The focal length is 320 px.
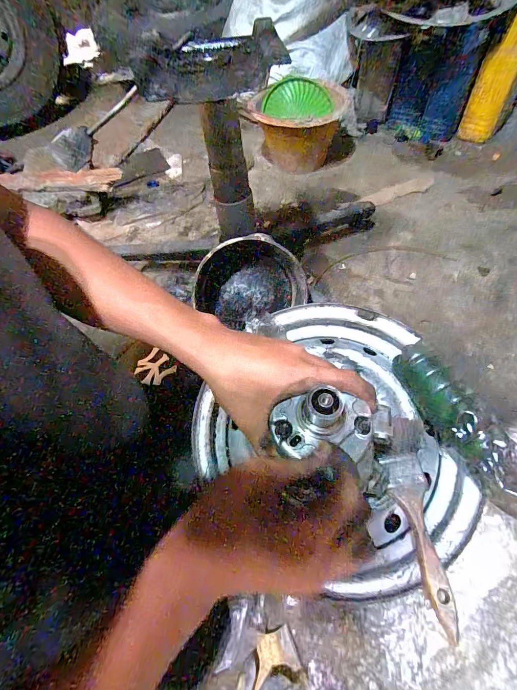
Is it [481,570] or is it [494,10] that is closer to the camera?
[481,570]

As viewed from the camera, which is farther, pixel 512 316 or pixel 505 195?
pixel 505 195

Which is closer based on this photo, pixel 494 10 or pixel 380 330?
pixel 380 330

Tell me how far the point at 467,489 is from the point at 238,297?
17.49 inches

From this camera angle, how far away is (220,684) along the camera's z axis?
437 millimetres

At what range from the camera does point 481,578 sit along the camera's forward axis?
1.230ft

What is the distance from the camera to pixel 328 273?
0.726 m

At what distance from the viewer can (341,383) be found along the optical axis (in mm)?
284

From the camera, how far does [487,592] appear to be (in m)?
0.367

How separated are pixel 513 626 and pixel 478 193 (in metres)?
0.888

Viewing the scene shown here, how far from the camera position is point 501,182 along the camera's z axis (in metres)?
0.813

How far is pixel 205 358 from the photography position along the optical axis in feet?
0.948

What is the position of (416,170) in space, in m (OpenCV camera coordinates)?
(0.448, -0.497, 0.868)

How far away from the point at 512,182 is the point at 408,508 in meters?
0.918

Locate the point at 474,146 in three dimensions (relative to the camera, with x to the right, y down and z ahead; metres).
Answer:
(0.660, -0.608, 0.922)

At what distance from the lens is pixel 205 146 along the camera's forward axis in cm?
100.0

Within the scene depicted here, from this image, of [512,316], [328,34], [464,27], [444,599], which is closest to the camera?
[444,599]

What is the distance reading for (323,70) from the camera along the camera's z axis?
0.888 metres

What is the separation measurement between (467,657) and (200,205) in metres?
0.950

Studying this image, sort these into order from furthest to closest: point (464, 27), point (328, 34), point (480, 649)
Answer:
point (328, 34), point (464, 27), point (480, 649)

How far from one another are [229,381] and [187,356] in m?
0.044

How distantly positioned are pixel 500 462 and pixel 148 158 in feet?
3.766

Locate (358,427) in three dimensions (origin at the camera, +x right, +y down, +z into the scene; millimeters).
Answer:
(88, 71, 285)
